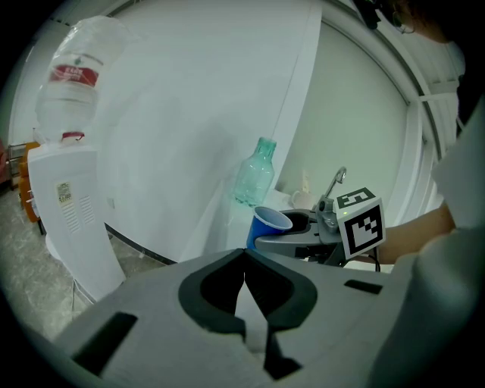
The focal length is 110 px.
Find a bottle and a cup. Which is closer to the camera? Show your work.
Bottle: at (256, 171), depth ≈ 37.7 cm
Cup: at (273, 218), depth ≈ 21.1 cm
Depths: 21.1 < 37.7
Answer: cup
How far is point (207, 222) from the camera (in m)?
0.209
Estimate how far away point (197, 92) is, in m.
0.413
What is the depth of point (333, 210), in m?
0.150
